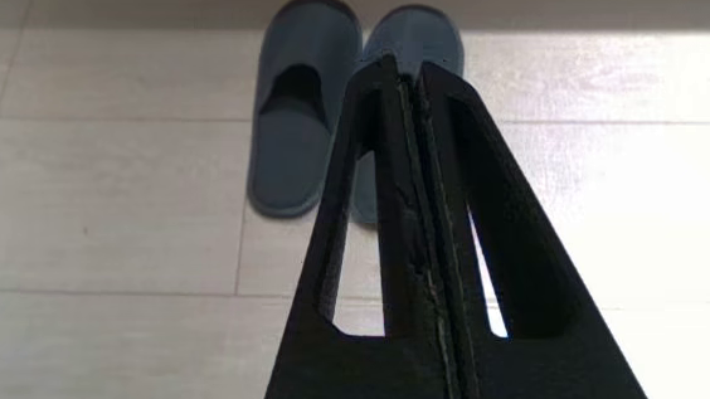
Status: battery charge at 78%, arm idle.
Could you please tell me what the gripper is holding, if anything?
The gripper doesn't appear to be holding anything, as its jaws are closed together.
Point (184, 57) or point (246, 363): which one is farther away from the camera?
point (184, 57)
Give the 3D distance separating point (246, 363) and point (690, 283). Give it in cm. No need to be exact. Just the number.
42
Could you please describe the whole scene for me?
A black gripper with long openings in its tapered jaws reaches up from the bottom of the view. Behind it, two dark grey slippers lie side by side on a pale, plank-patterned floor, one of them partly hidden by the gripper. The floor is very bright on the right, and there is a darker band along the top edge.
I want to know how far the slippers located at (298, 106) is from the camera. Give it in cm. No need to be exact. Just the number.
85
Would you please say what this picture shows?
The picture shows a black gripper with closed jaws above a pale floor, with a pair of dark grey slippers lying near the top.
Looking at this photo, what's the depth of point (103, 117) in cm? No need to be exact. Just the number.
87
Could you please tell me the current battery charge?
The battery charge is at 78%.
